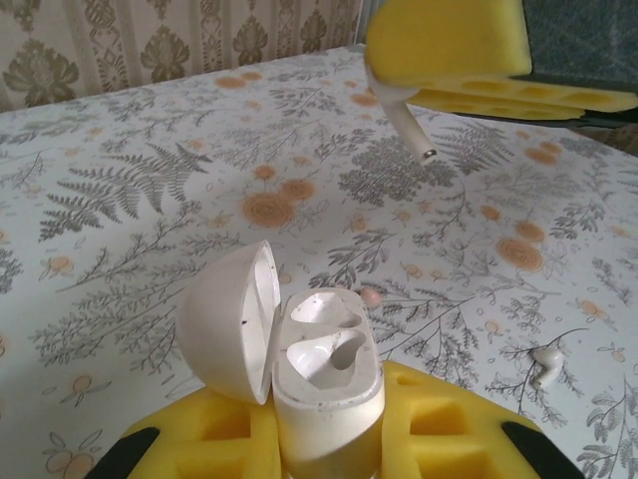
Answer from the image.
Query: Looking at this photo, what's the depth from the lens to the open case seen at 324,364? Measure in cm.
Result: 7.6
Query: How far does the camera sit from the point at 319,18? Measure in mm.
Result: 656
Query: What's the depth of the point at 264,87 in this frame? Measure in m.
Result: 0.517
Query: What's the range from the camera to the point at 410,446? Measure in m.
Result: 0.058
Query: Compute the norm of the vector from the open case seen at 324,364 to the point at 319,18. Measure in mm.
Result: 705
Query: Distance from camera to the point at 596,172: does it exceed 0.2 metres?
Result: yes
